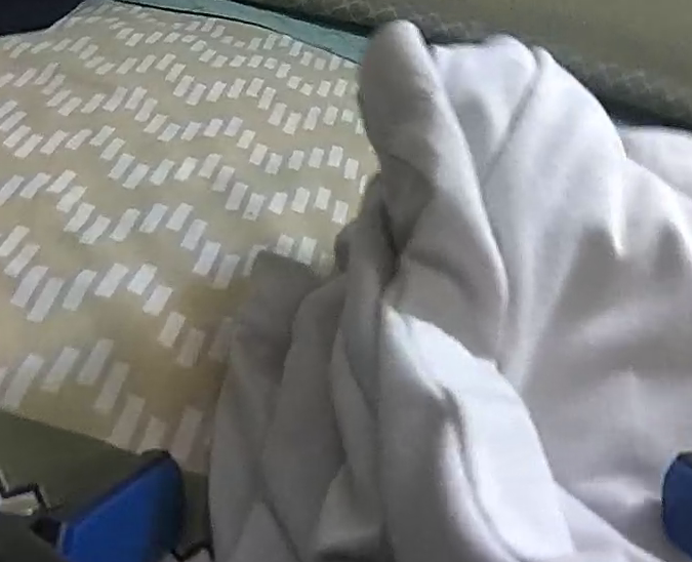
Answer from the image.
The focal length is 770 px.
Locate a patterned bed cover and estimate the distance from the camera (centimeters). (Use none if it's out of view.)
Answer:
(x=56, y=194), 22.6 centimeters
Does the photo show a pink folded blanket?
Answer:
no
